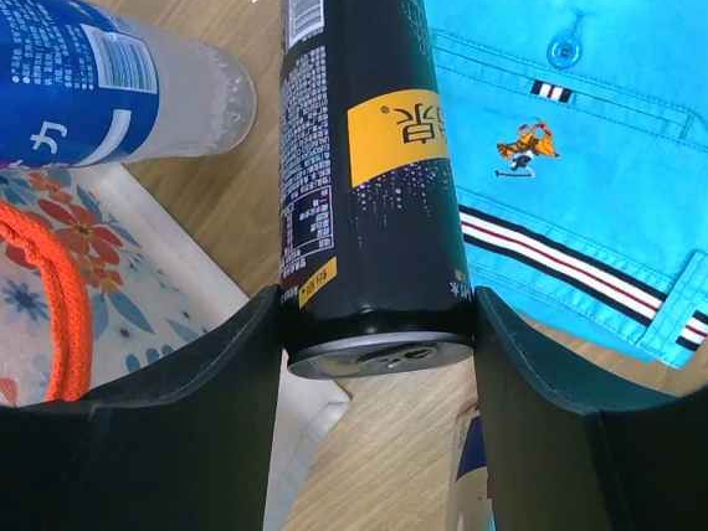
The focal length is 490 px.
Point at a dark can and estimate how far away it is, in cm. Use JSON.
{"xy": [376, 292], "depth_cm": 12.4}
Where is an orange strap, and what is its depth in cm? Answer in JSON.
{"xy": [47, 254], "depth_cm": 19.6}
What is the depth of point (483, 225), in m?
0.26
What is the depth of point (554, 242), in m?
0.25
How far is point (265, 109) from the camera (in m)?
0.29
